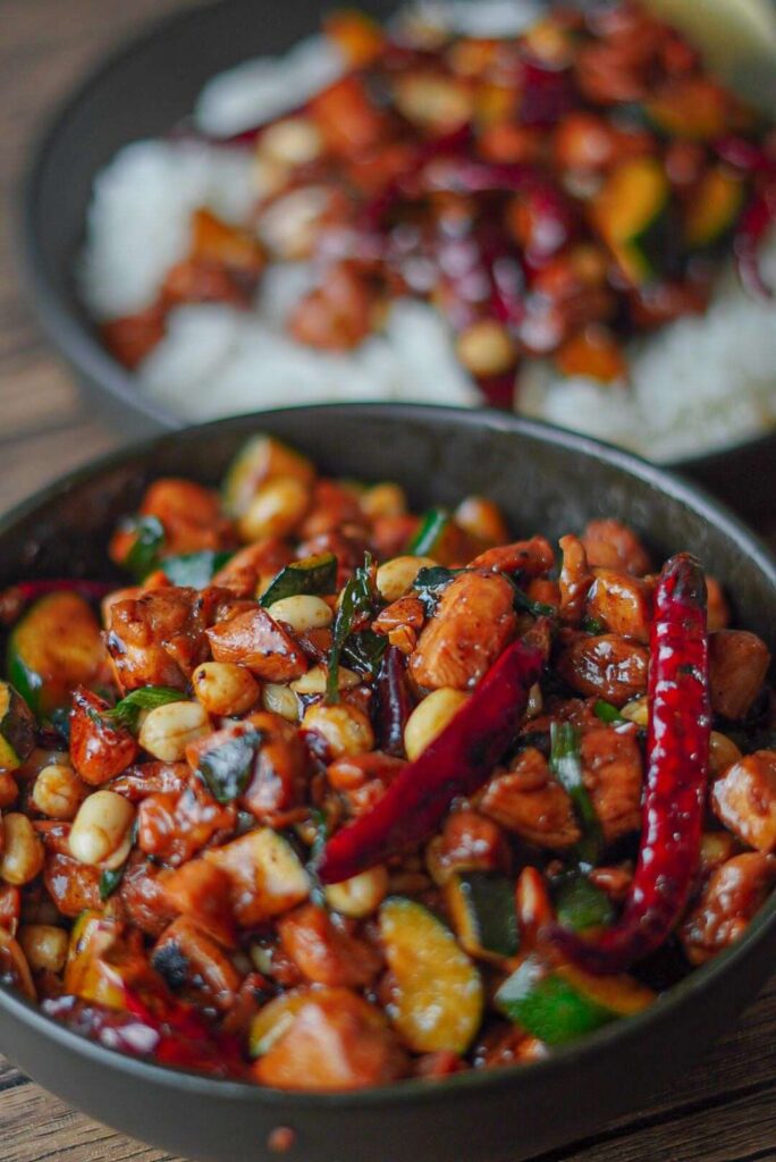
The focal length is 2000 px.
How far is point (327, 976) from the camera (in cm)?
33.6
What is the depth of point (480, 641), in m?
0.358
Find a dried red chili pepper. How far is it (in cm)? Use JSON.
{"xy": [664, 776], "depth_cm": 34.9}
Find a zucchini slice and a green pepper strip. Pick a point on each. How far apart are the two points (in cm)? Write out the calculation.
Zucchini slice: at (429, 979), depth: about 33.8 cm
Green pepper strip: at (575, 788), depth: about 34.7 cm
Offset in the image plane: about 4.1 cm
Depth offset = 34.7 - 33.8 = 0.9 cm
Total distance = sqrt(offset in the image plane^2 + depth offset^2) = sqrt(4.1^2 + 0.9^2) = 4.2 cm
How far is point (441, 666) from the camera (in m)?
0.356
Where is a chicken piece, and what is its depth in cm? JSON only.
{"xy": [334, 1047], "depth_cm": 32.3}
